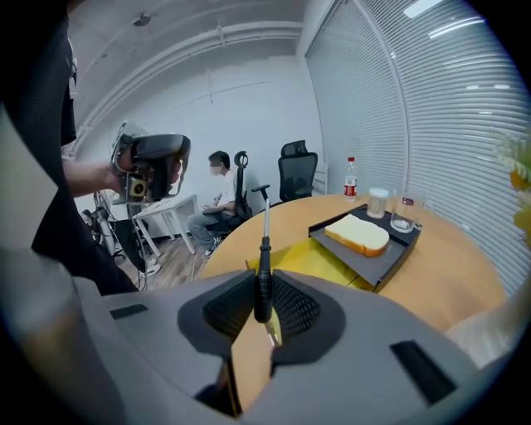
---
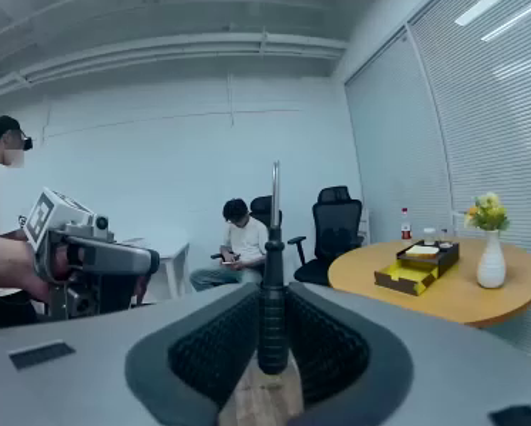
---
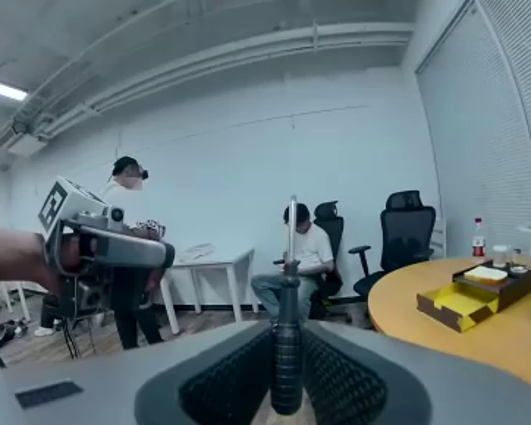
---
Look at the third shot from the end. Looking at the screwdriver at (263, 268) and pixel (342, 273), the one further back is pixel (342, 273).
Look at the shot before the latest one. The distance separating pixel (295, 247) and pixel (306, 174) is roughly 843 mm.
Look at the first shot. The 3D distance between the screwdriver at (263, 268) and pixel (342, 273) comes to 246 mm.
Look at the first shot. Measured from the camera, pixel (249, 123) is 1510 mm away.
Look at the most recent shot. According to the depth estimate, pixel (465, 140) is 1250 mm from the camera.
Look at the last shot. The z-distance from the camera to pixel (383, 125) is 2070 mm.
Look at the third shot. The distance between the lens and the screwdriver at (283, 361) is 101 mm.
